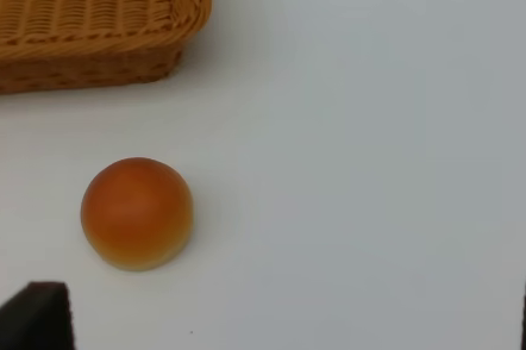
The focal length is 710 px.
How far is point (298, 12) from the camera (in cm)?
61.2
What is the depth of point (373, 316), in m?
0.416
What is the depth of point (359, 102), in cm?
53.5
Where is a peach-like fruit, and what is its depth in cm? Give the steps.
Pixel: (137, 213)
Opposite edges: (87, 238), (188, 188)
Size in the image = sqrt((188 - 87)^2 + (238 - 188)^2) = 113 px
Actual size: about 6.6 cm
Distance = focal length * actual size / size in the image = 710 * 6.6 / 113 = 41.5 cm
